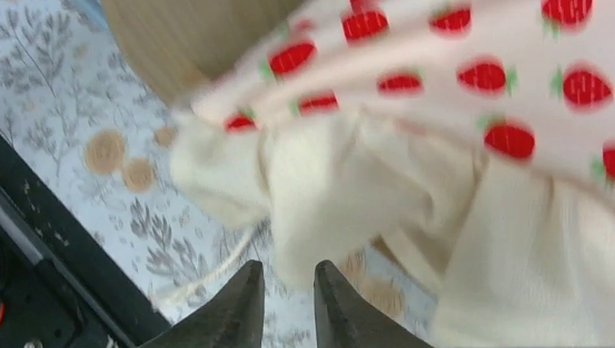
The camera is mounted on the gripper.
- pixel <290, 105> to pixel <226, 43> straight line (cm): 9.9
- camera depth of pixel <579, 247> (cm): 18.2
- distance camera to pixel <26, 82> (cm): 43.8
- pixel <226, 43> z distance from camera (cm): 26.2
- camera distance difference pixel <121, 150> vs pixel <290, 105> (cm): 21.5
